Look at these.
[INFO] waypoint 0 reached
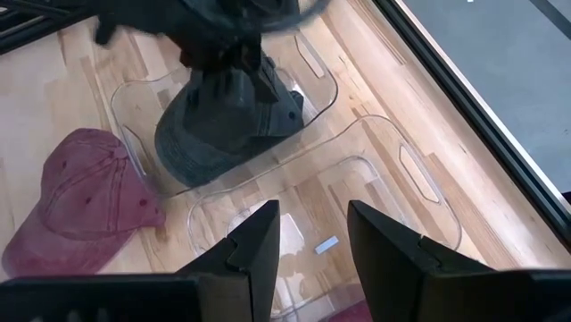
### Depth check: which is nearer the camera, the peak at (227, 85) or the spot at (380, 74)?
The peak at (227, 85).

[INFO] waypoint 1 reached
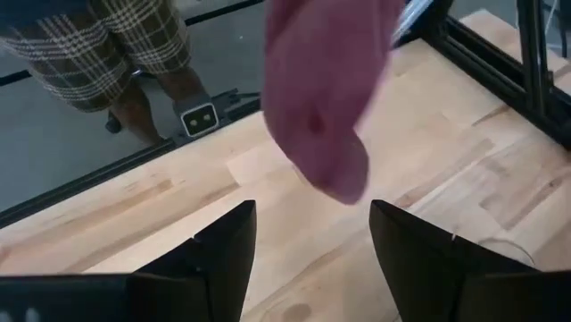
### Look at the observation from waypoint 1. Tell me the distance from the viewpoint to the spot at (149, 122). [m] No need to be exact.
1.17 m.

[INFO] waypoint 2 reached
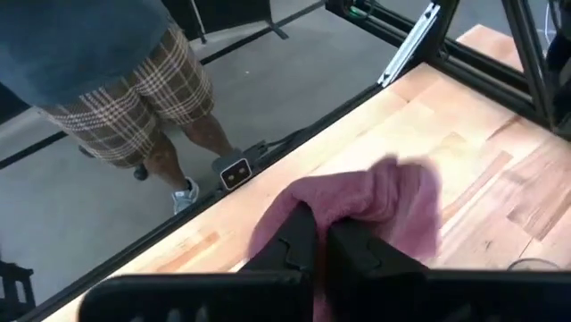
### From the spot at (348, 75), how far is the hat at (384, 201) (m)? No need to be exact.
2.07 m.

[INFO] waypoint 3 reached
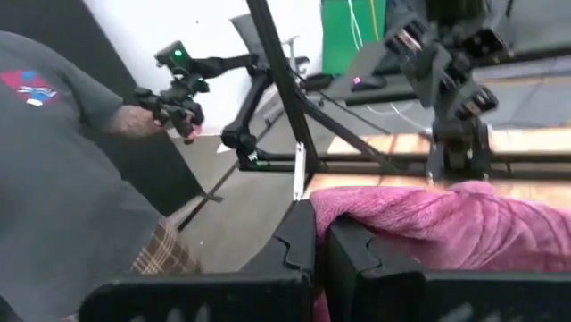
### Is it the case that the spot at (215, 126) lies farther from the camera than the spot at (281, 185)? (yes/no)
Yes.

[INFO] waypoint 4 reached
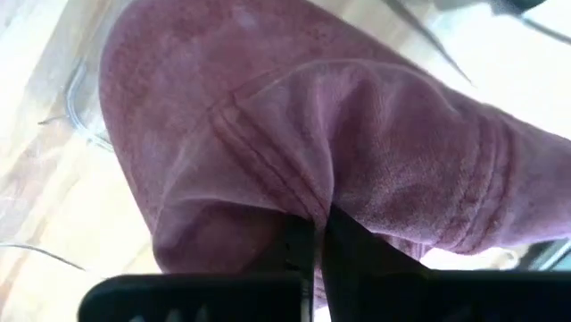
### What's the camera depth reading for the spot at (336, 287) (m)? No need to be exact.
0.07 m.

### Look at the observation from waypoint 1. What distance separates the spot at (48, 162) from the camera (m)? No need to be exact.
1.51 m.

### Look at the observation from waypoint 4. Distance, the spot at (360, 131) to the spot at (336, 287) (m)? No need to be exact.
0.05 m.

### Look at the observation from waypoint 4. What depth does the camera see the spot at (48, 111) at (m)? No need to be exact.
0.18 m.

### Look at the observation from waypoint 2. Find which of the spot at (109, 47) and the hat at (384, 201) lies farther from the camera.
The spot at (109, 47).

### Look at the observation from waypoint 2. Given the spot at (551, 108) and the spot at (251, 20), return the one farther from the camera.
The spot at (251, 20).

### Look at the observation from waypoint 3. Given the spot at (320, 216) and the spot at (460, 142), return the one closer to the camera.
The spot at (320, 216).

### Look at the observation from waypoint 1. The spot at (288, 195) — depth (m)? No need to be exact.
0.36 m.

